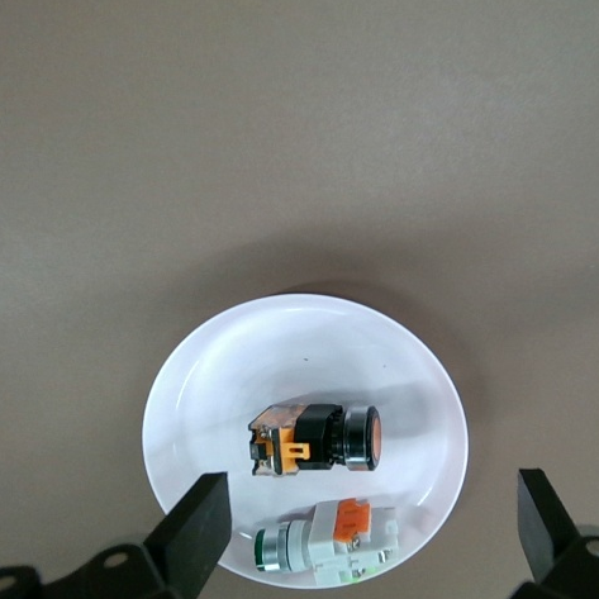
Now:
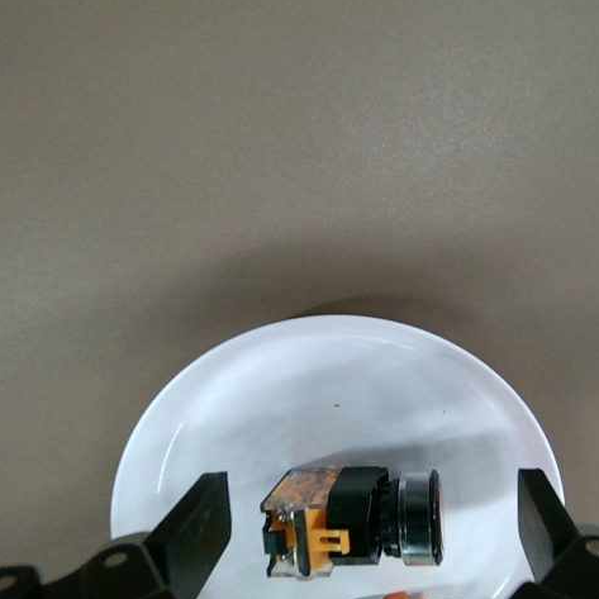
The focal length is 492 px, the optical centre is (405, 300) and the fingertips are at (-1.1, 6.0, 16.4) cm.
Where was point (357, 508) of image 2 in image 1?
[316, 429]
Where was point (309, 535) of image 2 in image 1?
[282, 446]
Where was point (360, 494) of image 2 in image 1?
[318, 420]
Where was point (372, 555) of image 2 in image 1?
[326, 462]
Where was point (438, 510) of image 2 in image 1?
[372, 433]
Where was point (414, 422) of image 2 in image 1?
[362, 373]
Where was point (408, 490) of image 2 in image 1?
[352, 419]
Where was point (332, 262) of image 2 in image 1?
[305, 254]
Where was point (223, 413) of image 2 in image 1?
[221, 365]
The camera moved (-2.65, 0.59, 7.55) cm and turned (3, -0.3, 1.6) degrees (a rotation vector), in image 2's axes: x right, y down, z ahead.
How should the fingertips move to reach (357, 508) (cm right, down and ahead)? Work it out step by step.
Same point in image 1: (316, 429)
Lens distortion: small
Without the rotation = (316, 429) rotated by (-3, 0.3, -1.6) degrees = (321, 459)
Parallax in y = 459 - 508 = -49 px
Pixels from centre = 459 - 300 = 159 px
Depth = (focal length * move down - pixels from centre * move ahead) / parallax = (492 * 0.59 - 159 * 7.55) / (-49) = (290.28 - 1200.45) / (-49) = -910.17 / (-49) = 18.6 cm
Right of the camera = (x - centre x) * depth / focal length = (357 - 405) * 18.6 / 492 = -1.8 cm
Down from the camera = (y - centre y) * depth / focal length = (508 - 300) * 18.6 / 492 = 7.9 cm
Offset = (right, down, depth) - fingertips = (-1.8, 7.9, 18.6) - (-1.1, 6.0, 16.4) = (-0.7, 1.9, 2.2) cm
If I closed now, would that point be between the fingertips? no
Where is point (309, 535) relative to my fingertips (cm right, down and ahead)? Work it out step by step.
Same point in image 1: (282, 446)
Lens distortion: small
Without the rotation = (282, 446) rotated by (-3, 0.3, -1.6) degrees = (287, 478)
Parallax in y = 478 - 535 = -57 px
Pixels from centre = 478 - 300 = 178 px
Depth = (focal length * move down - pixels from centre * move ahead) / parallax = (492 * 0.59 - 178 * 7.55) / (-57) = (290.28 - 1343.9) / (-57) = -1053.62 / (-57) = 18.5 cm
Right of the camera = (x - centre x) * depth / focal length = (309 - 405) * 18.5 / 492 = -3.6 cm
Down from the camera = (y - centre y) * depth / focal length = (535 - 300) * 18.5 / 492 = 8.8 cm
Offset = (right, down, depth) - fingertips = (-3.6, 8.8, 18.5) - (-1.1, 6.0, 16.4) = (-2.5, 2.8, 2.1) cm
If I closed now, would that point be between the fingertips? no
